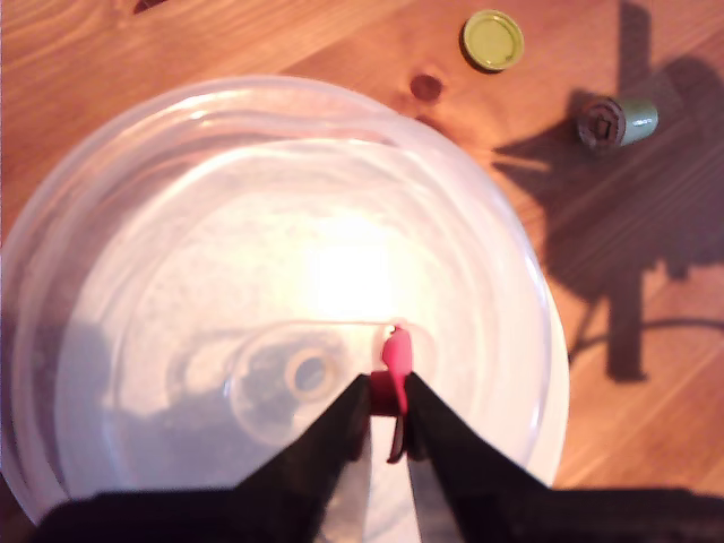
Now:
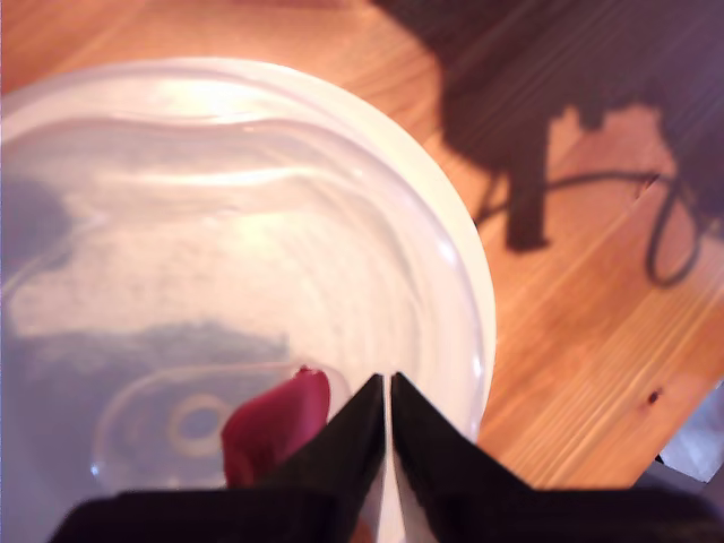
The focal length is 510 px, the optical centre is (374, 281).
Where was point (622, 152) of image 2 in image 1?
[707, 296]
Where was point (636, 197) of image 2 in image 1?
[721, 340]
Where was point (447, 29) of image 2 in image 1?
[553, 190]
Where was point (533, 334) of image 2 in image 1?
[634, 457]
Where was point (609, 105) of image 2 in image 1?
[692, 259]
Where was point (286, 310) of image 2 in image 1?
hidden
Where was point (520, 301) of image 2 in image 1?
[620, 422]
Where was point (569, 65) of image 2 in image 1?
[654, 222]
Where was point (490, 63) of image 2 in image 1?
[588, 217]
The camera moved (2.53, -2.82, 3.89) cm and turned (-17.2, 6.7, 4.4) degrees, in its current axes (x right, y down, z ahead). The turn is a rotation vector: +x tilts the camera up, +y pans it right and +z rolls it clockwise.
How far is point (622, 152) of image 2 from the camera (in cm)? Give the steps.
Same point in image 1: (707, 296)
Lens distortion: small
With the camera's turn undone = (707, 296) rotated by (17.2, -6.7, -4.4) degrees = (634, 120)
Disparity in y = 120 - 152 = -32 px
Pixels from centre = 120 - 281 = -161 px
Depth = (focal length * move down - pixels from centre * move ahead) / disparity = (510 * (-2.82) - (-161) * 3.89) / (-32) = (-1438.2 - (-626.29)) / (-32) = -811.91 / (-32) = 25.4 cm
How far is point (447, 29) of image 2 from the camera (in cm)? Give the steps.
Same point in image 1: (553, 190)
Lens distortion: small
With the camera's turn undone = (553, 190) rotated by (17.2, -6.7, -4.4) degrees = (490, 11)
Disparity in x = 490 - 447 = 43 px
Pixels from centre = 490 - 374 = 116 px
Depth = (focal length * move right - pixels from centre * move ahead) / disparity = (510 * 2.53 - 116 * 3.89) / 43 = (1290.3 - 451.24) / 43 = 839.06 / 43 = 19.5 cm
